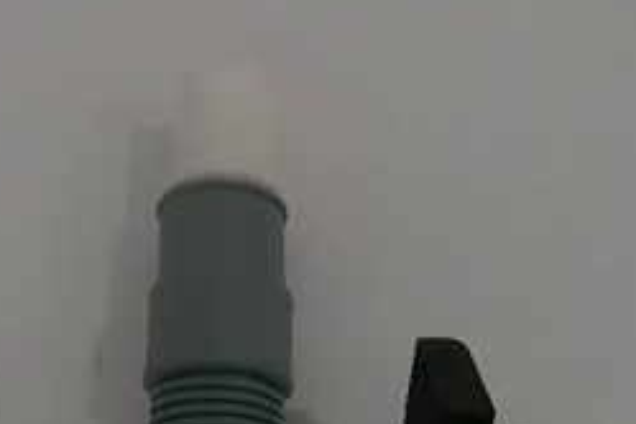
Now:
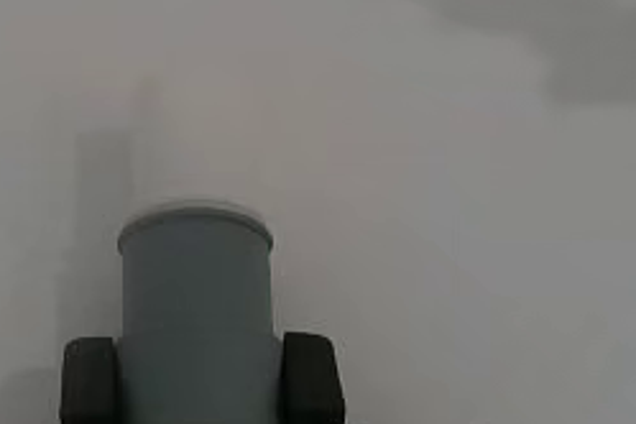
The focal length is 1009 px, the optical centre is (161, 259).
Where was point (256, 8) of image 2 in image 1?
[249, 19]
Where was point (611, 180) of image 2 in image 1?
[561, 135]
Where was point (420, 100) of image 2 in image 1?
[392, 82]
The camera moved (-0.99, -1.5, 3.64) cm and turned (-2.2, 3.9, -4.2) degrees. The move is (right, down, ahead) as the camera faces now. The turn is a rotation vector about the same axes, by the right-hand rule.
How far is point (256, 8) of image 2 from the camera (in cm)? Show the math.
Match in image 1: (249, 19)
Lens distortion: small
With the camera's turn undone = (249, 19) rotated by (2.2, -3.9, 4.2) degrees = (200, -17)
Shift in x = 200 − 256 = -56 px
Pixels from centre = 200 − 161 = 39 px
Depth = (focal length × move right − pixels from centre × move ahead) / shift = (1009 × (-0.99) − 39 × 3.64) / (-56) = (-998.91 − 141.96) / (-56) = -1140.87 / (-56) = 20.4 cm
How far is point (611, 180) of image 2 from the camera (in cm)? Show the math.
Match in image 1: (561, 135)
Lens distortion: small
With the camera's turn undone = (561, 135) rotated by (2.2, -3.9, 4.2) degrees = (494, 126)
Shift in x = 494 − 611 = -117 px
Pixels from centre = 494 − 161 = 333 px
Depth = (focal length × move right − pixels from centre × move ahead) / shift = (1009 × (-0.99) − 333 × 3.64) / (-117) = (-998.91 − 1212.12) / (-117) = -2211.03 / (-117) = 18.9 cm
